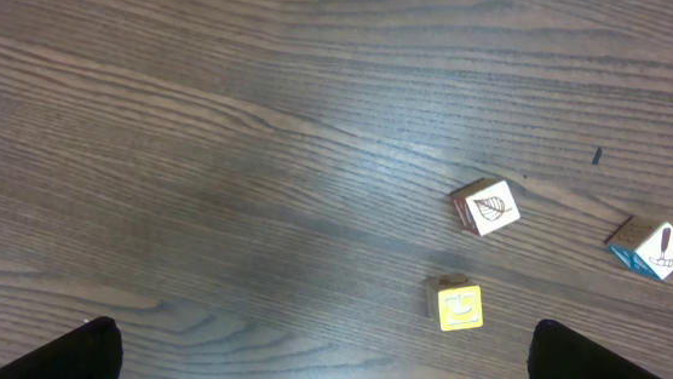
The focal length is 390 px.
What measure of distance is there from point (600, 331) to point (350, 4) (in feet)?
1.047

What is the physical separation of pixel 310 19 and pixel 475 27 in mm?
122

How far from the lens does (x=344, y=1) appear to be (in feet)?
0.952

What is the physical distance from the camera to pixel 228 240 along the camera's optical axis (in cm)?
29.2

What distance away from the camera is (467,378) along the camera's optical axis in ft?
1.016

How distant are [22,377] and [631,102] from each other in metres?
0.382

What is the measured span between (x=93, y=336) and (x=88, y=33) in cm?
27.7

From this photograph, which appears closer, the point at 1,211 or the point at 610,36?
the point at 1,211

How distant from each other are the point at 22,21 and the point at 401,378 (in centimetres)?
39.0

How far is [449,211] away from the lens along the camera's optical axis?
0.990ft

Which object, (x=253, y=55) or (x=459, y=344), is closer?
(x=253, y=55)

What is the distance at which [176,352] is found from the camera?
0.964 feet

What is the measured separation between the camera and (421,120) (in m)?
0.298

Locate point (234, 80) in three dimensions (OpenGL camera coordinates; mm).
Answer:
(-75, 80, -287)

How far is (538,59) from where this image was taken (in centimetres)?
30.1

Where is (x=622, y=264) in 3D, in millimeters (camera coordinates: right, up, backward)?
(224, -59, -312)

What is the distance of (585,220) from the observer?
1.014 ft

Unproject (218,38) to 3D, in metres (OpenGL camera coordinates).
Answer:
(-0.086, 0.110, -0.285)

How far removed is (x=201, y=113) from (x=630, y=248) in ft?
1.064

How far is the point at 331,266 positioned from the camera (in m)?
0.298
